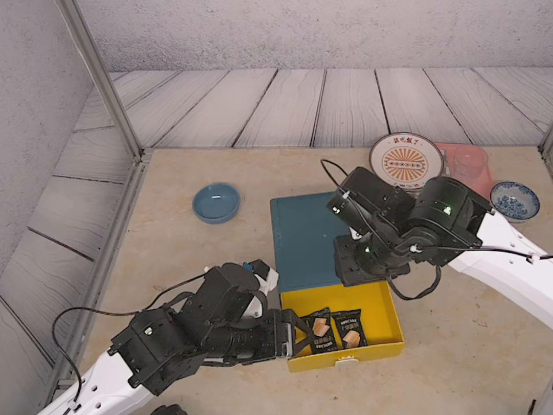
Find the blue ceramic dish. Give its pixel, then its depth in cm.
(217, 202), 110.2 cm
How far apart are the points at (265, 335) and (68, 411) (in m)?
0.25
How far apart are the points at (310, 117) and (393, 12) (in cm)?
35.5
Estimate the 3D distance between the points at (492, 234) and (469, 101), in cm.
80.5
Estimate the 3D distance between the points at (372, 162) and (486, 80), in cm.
35.5
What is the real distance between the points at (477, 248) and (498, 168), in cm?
84.5
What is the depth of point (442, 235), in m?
0.43
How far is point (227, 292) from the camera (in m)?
0.52
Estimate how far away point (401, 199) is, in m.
0.50
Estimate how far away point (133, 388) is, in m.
0.46
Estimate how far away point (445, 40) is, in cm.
102.7
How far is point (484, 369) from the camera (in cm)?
85.0
